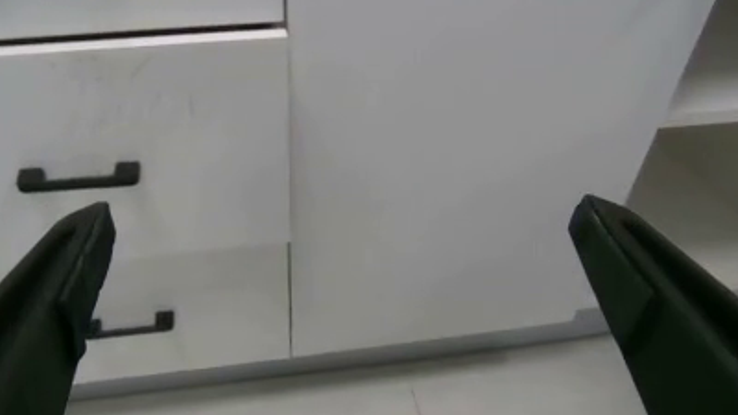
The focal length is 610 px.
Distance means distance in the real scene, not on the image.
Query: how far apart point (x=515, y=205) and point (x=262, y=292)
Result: 299 millimeters.
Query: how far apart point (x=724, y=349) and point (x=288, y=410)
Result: 778 millimeters.
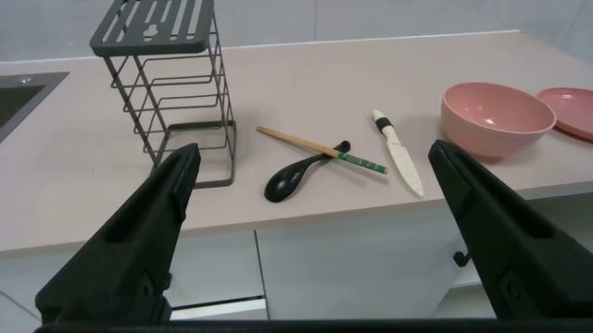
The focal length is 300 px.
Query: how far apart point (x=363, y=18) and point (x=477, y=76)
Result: 327 millimeters.
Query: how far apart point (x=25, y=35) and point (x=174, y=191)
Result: 961 millimeters.
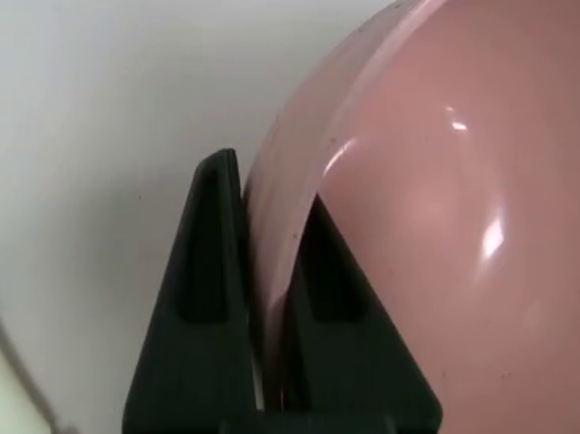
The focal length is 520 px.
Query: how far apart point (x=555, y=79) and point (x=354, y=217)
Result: 65 millimeters.
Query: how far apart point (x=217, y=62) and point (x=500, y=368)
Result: 171 millimeters.
